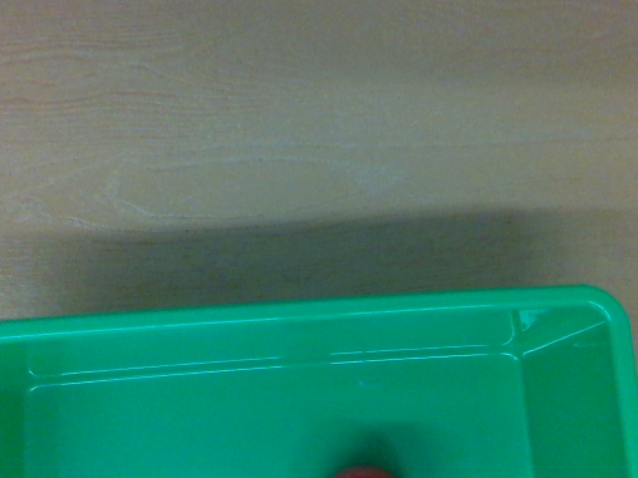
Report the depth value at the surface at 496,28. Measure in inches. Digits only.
23
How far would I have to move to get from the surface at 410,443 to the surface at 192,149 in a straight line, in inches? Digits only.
10
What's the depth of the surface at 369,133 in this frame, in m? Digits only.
0.57
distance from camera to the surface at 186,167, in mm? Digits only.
567
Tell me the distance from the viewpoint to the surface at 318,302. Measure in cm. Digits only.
42
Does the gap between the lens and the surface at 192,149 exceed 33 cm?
Yes
